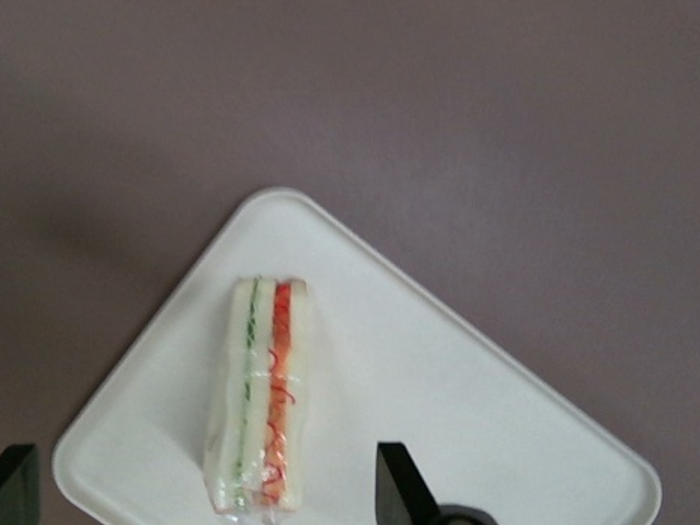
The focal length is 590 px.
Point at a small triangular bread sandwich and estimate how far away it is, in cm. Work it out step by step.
Location: (258, 392)
Edge pixels: (249, 515), (264, 277)
Apparent size = √((264 − 249)² + (515 − 277)²) = 238 px
True size ≈ 14.8 cm
Depth = focal length × true size / apparent size = 590 × 14.8 / 238 = 36.7 cm
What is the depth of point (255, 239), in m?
0.400
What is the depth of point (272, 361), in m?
0.358
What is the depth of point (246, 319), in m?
0.382
